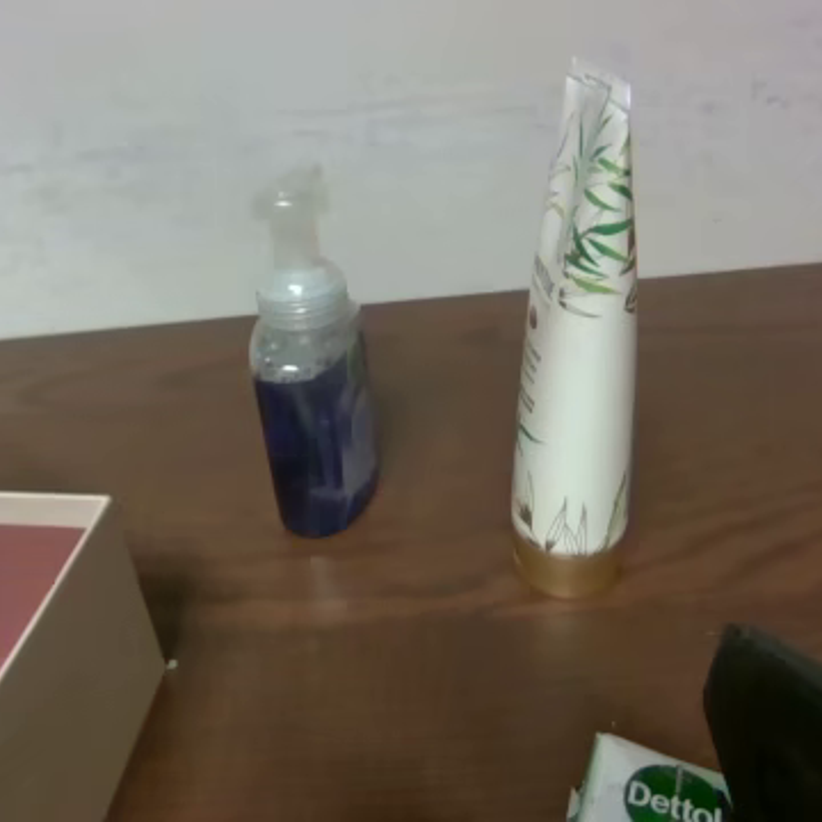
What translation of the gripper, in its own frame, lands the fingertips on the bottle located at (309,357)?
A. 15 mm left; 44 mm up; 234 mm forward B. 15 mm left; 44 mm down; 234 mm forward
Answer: B
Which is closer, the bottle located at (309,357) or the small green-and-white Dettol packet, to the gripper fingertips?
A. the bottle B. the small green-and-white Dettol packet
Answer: B
